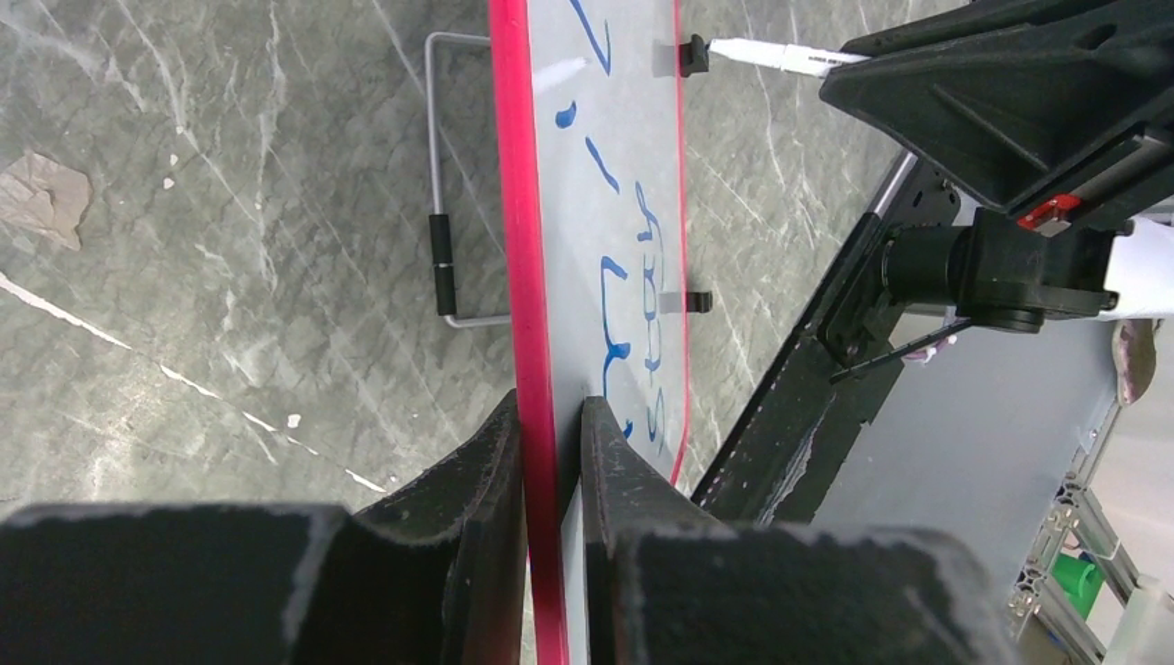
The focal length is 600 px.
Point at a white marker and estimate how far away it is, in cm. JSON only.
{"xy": [805, 61], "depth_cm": 22.2}
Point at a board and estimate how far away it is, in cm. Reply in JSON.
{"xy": [584, 51], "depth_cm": 14.8}
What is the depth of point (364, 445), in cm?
31.6
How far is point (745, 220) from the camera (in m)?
0.428
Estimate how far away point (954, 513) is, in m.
0.612
